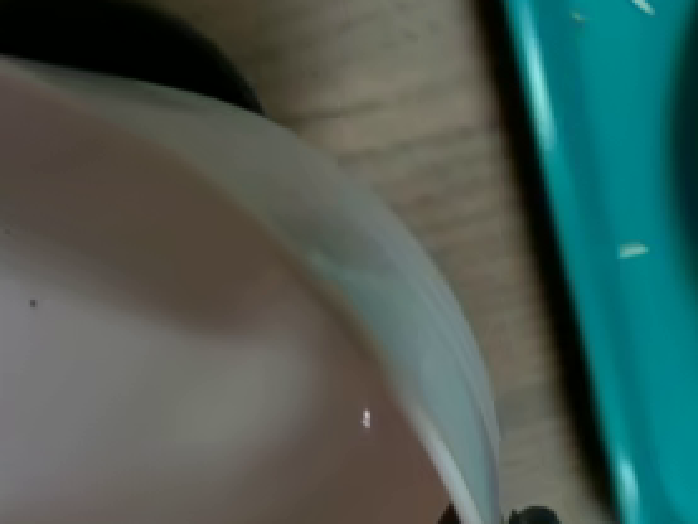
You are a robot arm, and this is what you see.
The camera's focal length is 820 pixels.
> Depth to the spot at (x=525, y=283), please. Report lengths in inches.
7 in
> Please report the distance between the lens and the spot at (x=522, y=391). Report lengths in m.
0.18 m
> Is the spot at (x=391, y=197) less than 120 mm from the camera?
no
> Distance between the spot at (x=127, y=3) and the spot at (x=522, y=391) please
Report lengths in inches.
4 in
